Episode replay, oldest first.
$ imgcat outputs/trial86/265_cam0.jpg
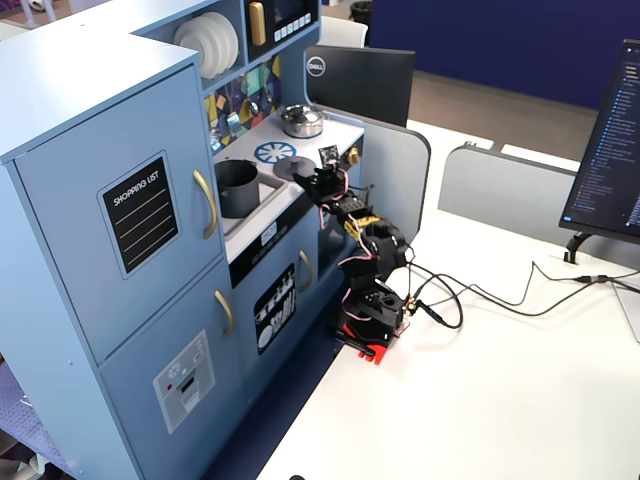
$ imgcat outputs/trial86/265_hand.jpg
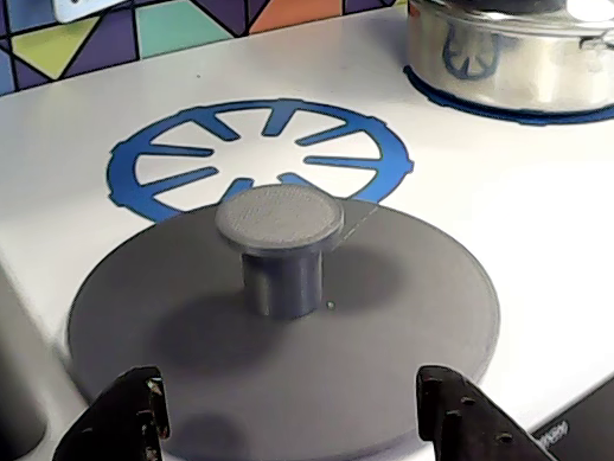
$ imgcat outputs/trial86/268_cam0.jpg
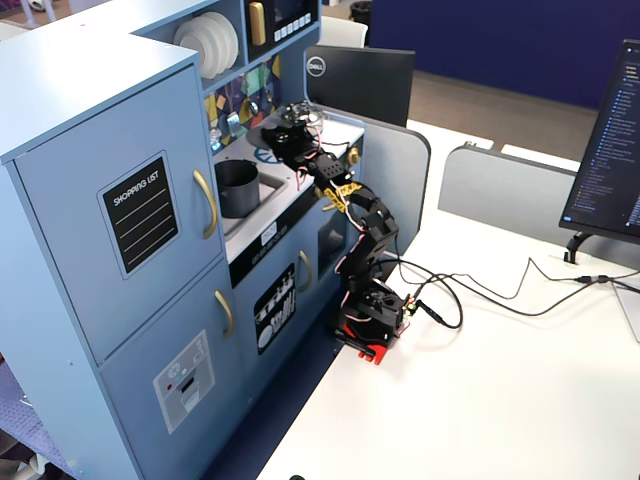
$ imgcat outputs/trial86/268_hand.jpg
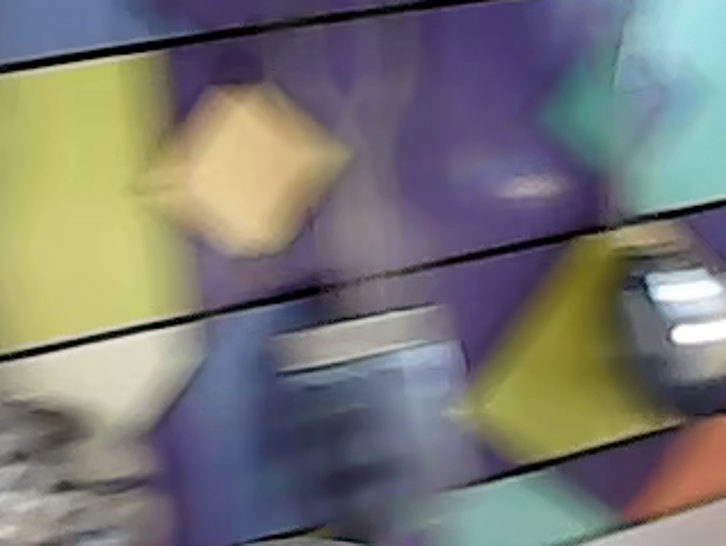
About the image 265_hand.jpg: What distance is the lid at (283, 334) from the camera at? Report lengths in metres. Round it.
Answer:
approximately 0.16 m
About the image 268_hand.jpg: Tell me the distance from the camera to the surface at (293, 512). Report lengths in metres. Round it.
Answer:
approximately 0.35 m
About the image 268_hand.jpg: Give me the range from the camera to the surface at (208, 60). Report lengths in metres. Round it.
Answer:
approximately 0.32 m
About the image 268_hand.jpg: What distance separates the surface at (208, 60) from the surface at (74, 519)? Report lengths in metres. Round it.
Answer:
approximately 0.11 m
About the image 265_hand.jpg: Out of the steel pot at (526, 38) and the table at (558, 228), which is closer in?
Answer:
the table
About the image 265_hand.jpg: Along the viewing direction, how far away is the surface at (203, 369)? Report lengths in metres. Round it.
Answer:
approximately 0.15 m
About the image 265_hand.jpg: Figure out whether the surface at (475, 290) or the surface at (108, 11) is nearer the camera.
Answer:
the surface at (475, 290)
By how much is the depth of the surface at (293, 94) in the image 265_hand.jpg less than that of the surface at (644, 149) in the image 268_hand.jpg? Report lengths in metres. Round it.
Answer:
0.08 m
